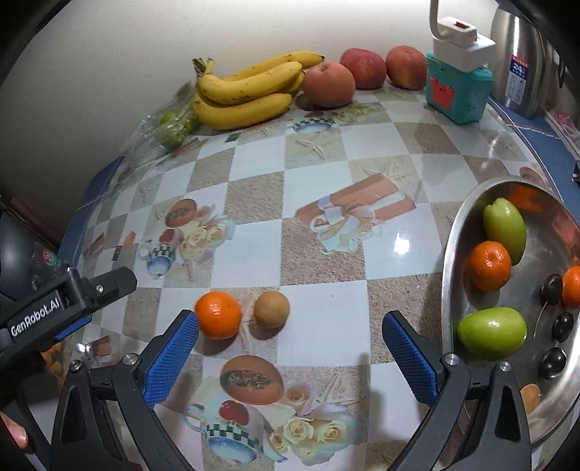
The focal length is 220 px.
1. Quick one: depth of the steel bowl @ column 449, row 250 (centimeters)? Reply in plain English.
The z-distance from the camera to the steel bowl @ column 449, row 250 is 11.5 centimeters.
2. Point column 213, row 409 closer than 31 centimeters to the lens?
Yes
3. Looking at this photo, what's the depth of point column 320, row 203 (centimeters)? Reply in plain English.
Point column 320, row 203 is at a depth of 19.5 centimeters.
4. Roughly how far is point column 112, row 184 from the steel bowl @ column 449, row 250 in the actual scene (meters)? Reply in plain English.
From point column 112, row 184 to the steel bowl @ column 449, row 250 it is 0.604 meters.
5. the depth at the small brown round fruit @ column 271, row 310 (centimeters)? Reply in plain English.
Seen from the camera, the small brown round fruit @ column 271, row 310 lies at a depth of 14.5 centimeters.
